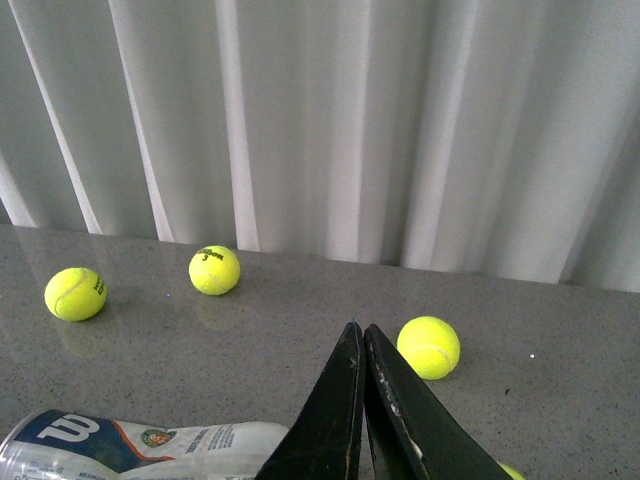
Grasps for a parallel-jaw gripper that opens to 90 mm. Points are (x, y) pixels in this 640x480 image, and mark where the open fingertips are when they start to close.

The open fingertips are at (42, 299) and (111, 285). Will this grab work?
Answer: Yes

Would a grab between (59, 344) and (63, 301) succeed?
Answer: No

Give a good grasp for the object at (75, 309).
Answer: [[42, 302], [109, 289]]

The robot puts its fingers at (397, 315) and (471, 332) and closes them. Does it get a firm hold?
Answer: No

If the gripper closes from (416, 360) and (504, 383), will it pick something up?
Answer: No

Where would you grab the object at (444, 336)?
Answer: [[388, 340], [468, 362]]

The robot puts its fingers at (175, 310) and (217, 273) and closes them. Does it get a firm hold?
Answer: No

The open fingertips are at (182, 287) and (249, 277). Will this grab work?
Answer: No

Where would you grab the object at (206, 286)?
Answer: [[182, 276], [246, 267]]

